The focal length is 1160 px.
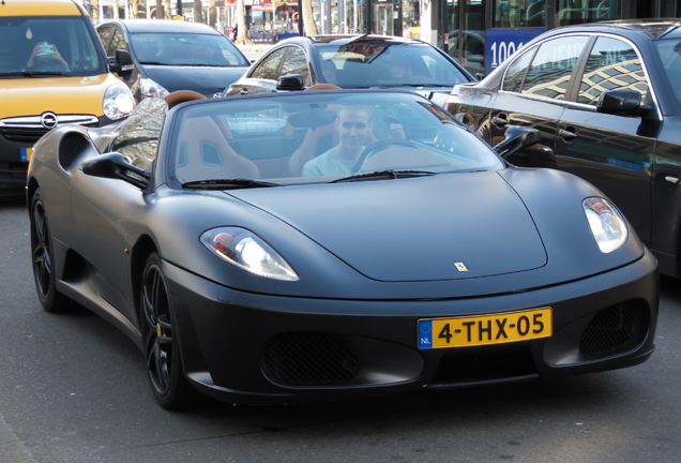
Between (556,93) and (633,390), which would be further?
(556,93)

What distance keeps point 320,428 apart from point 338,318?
0.52m

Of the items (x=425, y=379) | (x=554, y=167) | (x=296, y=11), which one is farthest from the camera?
(x=296, y=11)

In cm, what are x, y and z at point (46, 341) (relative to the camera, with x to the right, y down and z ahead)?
(-144, 54, 565)

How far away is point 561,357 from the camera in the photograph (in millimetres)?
3979

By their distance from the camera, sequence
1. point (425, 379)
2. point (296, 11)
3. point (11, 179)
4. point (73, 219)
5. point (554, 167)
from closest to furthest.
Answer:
1. point (425, 379)
2. point (73, 219)
3. point (554, 167)
4. point (11, 179)
5. point (296, 11)

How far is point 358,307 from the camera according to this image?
3799mm

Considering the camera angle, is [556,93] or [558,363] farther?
[556,93]

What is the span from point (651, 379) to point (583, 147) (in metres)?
2.35

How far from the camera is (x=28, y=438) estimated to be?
413cm

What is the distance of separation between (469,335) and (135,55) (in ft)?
38.3

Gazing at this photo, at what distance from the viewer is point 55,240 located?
19.7 feet

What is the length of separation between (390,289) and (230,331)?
55 cm

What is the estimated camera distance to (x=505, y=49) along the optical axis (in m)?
18.5

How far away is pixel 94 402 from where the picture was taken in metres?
4.56

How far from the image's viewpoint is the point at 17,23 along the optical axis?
11.8 meters

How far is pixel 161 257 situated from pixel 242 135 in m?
1.01

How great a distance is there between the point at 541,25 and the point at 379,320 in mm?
14643

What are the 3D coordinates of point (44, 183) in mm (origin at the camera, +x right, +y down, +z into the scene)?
(-1590, -256, 6215)

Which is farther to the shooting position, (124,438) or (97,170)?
(97,170)

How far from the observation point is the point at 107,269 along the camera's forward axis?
5137 millimetres

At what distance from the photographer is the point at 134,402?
179 inches

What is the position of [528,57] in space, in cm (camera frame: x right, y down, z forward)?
(126, -117, 776)
